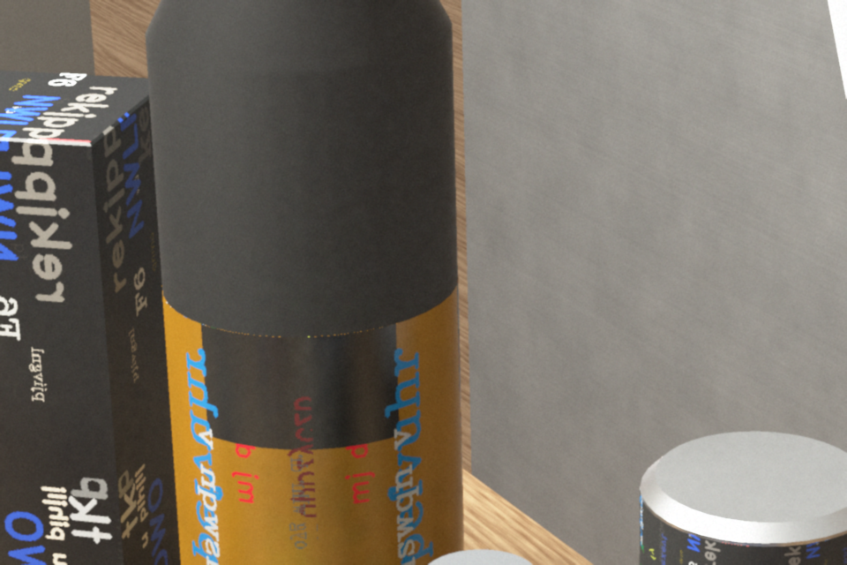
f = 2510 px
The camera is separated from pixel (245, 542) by 73.5 cm.
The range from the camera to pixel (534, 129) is 176.5 cm.
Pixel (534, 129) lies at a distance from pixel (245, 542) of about 105.4 cm.
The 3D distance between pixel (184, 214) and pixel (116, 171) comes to 6.2 cm.
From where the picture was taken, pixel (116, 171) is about 76.3 cm away.
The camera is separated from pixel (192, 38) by 69.0 cm.
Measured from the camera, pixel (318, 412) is 71.5 cm away.
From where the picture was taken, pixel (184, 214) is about 70.9 cm away.
